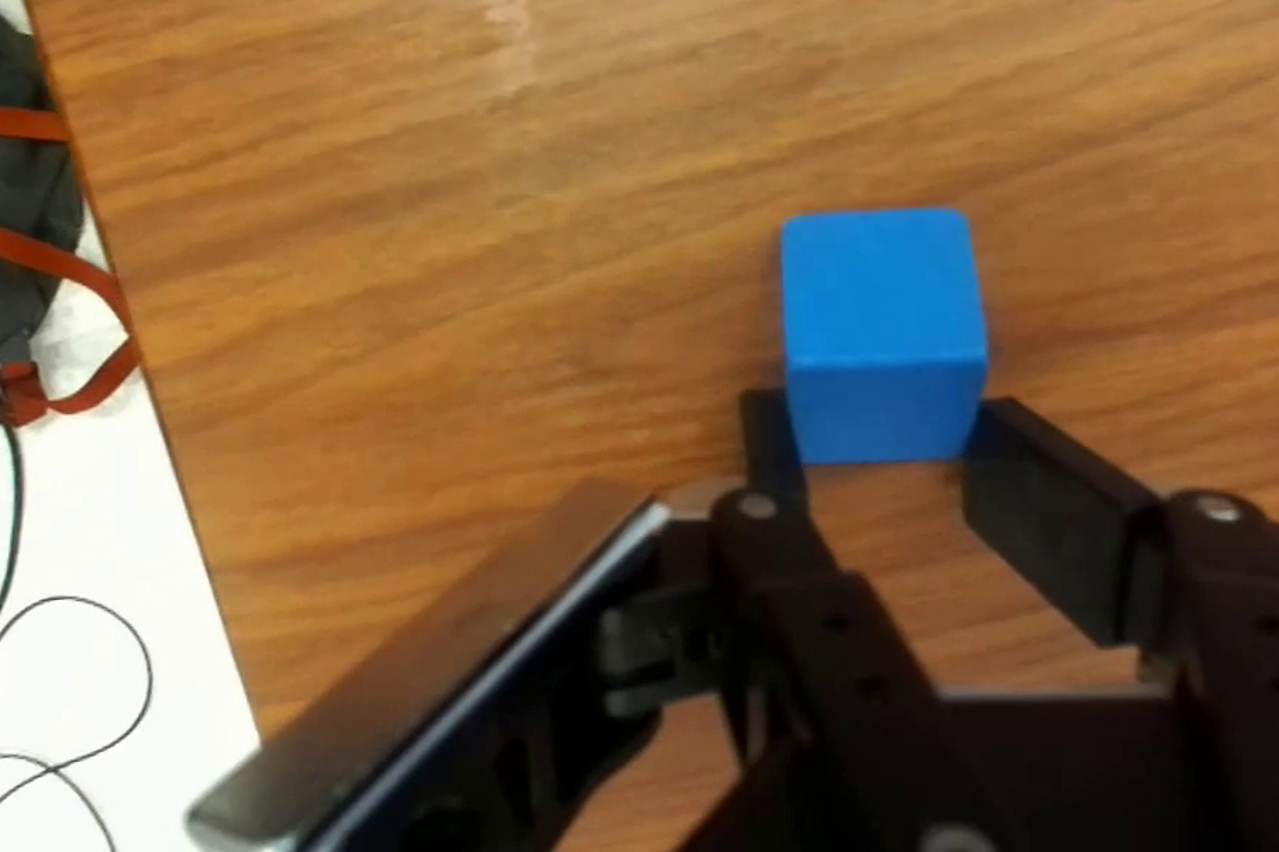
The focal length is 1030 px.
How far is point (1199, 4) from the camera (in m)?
0.159
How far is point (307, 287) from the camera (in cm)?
16.8
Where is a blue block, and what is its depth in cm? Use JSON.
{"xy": [883, 318], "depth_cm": 14.4}
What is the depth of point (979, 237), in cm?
16.4
